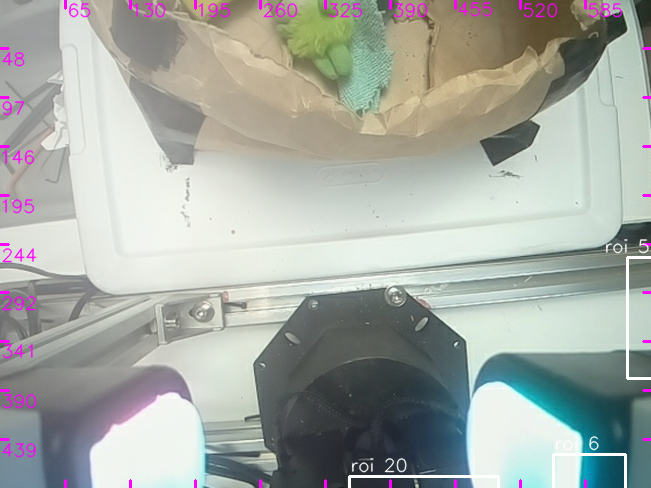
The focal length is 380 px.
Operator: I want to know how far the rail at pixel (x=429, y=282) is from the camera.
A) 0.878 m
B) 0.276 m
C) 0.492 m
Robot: B
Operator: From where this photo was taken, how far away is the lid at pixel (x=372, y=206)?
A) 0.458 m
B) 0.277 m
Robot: B
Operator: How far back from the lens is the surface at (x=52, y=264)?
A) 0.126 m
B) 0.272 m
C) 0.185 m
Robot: B
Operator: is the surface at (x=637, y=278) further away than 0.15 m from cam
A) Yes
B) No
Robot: A
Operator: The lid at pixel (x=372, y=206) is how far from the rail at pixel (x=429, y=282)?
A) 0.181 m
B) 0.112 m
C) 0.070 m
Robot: C
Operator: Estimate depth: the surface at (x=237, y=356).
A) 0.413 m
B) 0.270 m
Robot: B
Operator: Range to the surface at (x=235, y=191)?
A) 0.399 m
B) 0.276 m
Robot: B
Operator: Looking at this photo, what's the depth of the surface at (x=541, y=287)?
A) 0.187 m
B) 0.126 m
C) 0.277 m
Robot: C
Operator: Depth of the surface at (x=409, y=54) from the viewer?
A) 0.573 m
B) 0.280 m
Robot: B
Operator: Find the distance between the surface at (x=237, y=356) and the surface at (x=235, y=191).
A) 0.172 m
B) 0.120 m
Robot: B
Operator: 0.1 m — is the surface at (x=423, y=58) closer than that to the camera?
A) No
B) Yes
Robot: A
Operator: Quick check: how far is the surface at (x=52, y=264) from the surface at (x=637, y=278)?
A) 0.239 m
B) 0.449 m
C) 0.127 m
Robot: B
